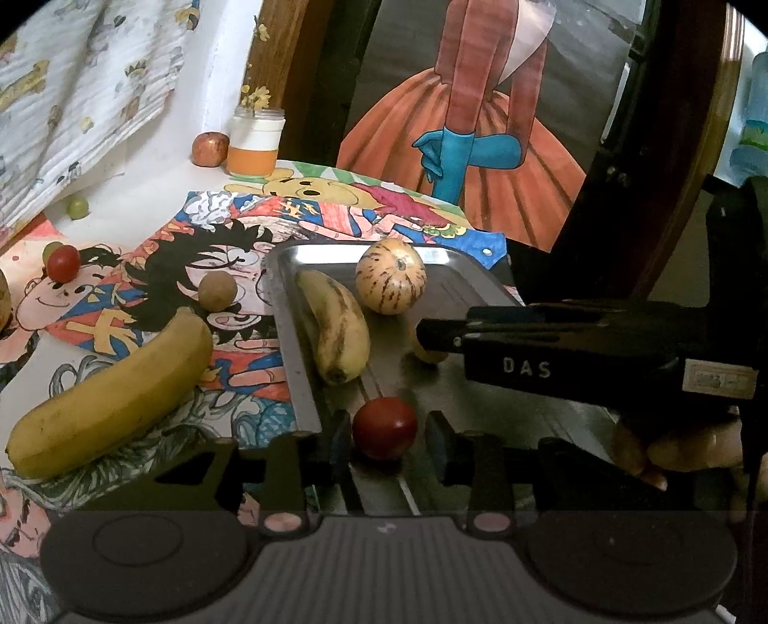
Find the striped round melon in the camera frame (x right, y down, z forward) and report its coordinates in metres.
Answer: (0.002, -0.037, 0.234)
